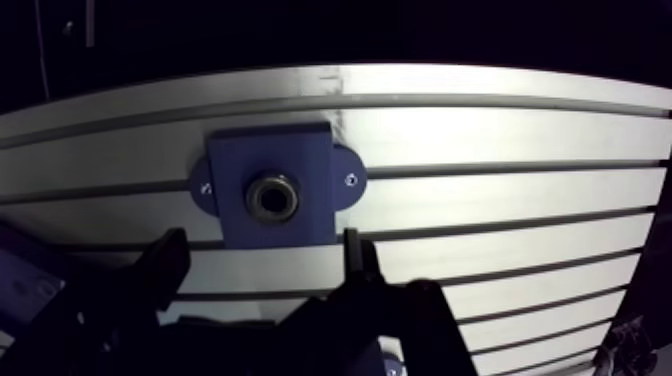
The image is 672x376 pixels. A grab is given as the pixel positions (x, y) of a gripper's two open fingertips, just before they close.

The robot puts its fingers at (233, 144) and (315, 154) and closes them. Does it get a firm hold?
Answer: No

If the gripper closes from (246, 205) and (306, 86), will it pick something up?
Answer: No

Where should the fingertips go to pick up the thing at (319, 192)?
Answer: [[209, 186], [345, 180]]

